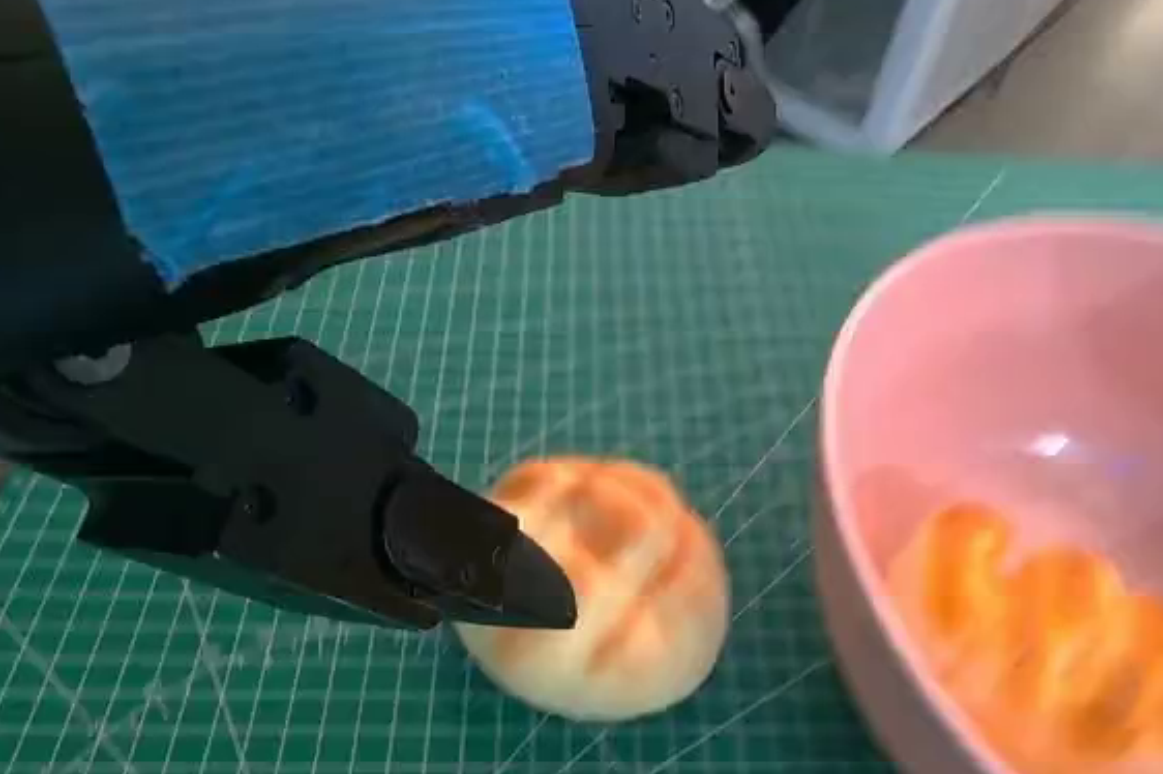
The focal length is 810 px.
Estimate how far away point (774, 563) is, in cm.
26.6
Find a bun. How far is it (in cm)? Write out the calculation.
Position in the image: (601, 590)
Endpoints: (568, 716), (633, 462)
Span in pixels = √((633 − 568)² + (716 − 462)²) = 262 px
True span ≈ 6.9 cm
Depth = focal length × true span / span in pixels = 810 × 6.9 / 262 = 21.3 cm
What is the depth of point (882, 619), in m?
0.153
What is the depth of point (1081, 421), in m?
0.258
